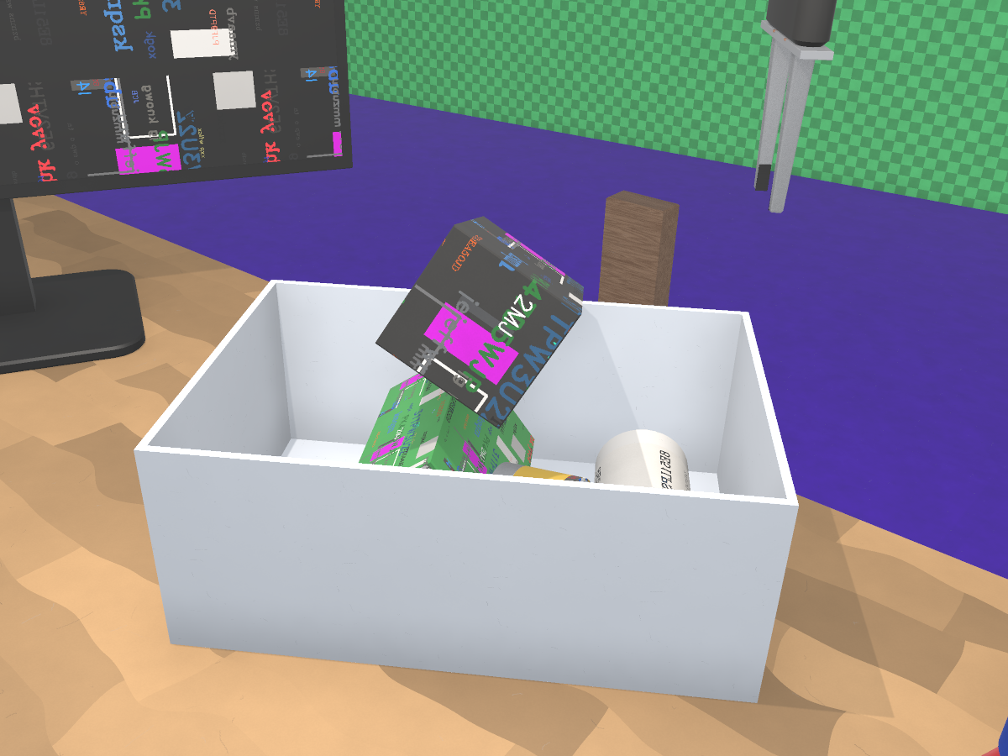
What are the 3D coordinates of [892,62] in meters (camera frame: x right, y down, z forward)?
(1.393, -1.131, 3.497)

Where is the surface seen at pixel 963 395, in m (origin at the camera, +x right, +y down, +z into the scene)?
(1.097, 0.041, 2.328)

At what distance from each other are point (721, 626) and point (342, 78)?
0.569m

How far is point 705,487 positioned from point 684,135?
3.605 meters

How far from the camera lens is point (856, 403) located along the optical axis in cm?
228.0

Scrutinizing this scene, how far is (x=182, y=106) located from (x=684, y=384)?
0.464 metres

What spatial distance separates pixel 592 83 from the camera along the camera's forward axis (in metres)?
4.146

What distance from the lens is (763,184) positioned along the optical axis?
81.0cm

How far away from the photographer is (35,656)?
0.496m

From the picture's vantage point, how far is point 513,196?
3.538 meters

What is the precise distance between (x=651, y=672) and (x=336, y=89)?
1.841 ft

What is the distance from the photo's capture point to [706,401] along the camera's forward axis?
2.051 feet

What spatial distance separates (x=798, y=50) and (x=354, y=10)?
14.243 ft

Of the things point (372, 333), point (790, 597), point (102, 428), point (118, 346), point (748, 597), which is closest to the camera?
point (748, 597)

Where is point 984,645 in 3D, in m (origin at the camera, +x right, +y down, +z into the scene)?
(0.256, 0.143, 0.520)

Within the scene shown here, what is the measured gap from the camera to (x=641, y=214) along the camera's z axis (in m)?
2.405

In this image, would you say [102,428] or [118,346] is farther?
[118,346]

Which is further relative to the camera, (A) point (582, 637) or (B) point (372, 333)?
(B) point (372, 333)

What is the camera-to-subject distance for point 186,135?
79.6cm

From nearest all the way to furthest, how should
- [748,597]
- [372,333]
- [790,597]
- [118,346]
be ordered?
[748,597], [790,597], [372,333], [118,346]

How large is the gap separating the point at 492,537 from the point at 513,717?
0.093 metres

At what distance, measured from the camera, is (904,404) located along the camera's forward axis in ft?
7.487
